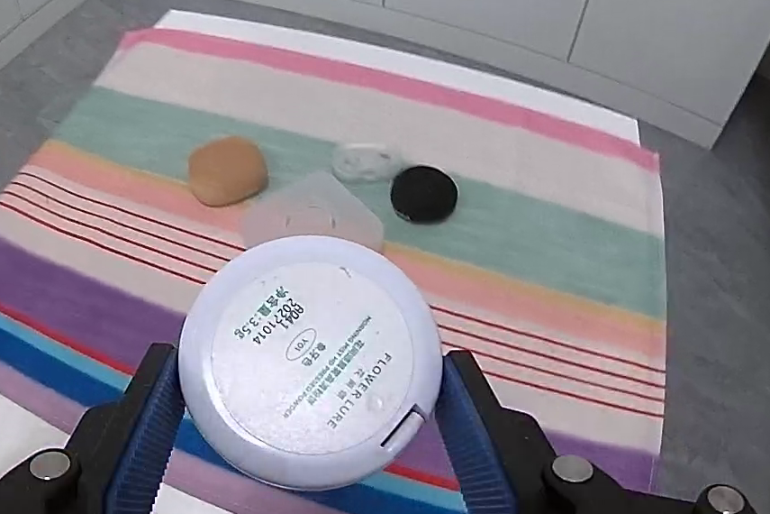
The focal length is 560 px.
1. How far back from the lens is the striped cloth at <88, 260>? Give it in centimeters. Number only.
40.5
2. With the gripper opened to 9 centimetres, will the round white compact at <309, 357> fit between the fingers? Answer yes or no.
yes
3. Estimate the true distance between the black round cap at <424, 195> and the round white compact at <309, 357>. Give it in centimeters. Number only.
33.7
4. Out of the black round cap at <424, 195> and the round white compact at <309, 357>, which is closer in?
round white compact
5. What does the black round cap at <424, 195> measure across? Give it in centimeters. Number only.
5.4
